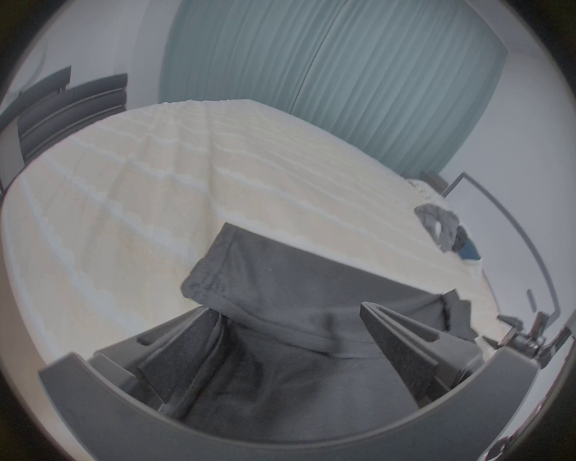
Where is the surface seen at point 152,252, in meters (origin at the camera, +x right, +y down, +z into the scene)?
(-0.122, 0.019, 0.113)

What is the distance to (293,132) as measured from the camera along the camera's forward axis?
21.85 inches

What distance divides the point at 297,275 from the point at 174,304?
108 mm

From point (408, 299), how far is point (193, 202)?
1.057 ft

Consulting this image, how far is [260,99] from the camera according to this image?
117.5cm

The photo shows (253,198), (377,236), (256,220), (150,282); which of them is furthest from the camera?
(377,236)

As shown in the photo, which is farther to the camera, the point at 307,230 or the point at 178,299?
the point at 307,230

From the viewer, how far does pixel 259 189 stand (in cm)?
22.9

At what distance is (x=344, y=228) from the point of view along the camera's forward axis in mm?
247

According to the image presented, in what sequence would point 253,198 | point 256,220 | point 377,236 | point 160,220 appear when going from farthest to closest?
point 377,236, point 253,198, point 256,220, point 160,220

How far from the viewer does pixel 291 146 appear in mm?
421

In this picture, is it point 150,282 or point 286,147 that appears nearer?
point 150,282

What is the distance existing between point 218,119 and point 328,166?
36.8 centimetres

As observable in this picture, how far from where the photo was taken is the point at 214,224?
0.161 m

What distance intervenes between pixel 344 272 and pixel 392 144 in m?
1.737

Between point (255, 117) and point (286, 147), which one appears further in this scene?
point (255, 117)

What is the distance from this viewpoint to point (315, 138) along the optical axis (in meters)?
0.628

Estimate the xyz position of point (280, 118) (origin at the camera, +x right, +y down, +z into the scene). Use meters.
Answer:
(-0.039, -0.595, 0.713)

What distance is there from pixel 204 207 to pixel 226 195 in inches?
1.47

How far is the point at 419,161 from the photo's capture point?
1.307 m

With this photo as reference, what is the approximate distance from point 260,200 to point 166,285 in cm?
15.3

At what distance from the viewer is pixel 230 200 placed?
192 mm

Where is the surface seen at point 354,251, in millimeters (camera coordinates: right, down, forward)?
(99, 30, 220)
